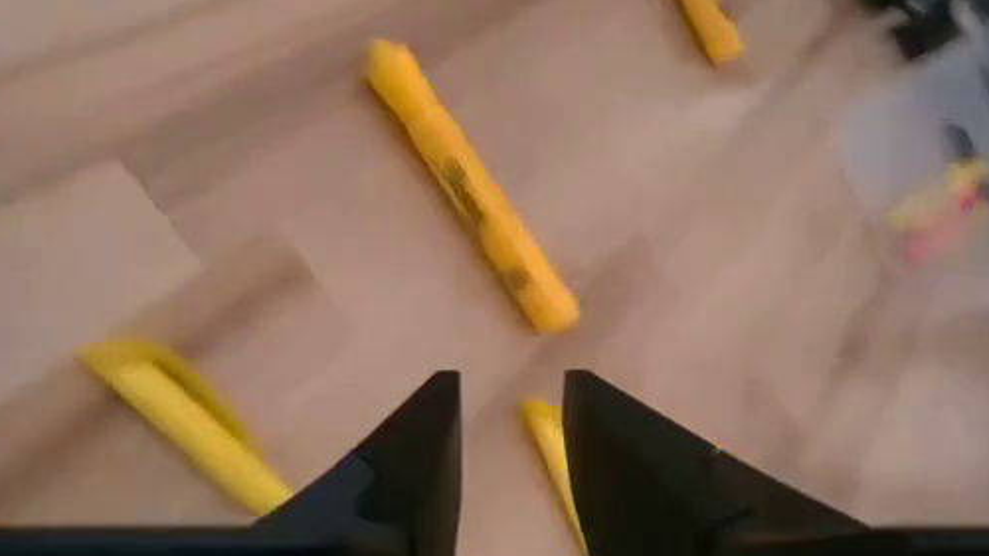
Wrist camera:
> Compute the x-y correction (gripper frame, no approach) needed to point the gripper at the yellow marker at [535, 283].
right: 0.018 m, down: 0.022 m
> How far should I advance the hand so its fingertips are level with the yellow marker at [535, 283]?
around 0.127 m
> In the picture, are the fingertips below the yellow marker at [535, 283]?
yes
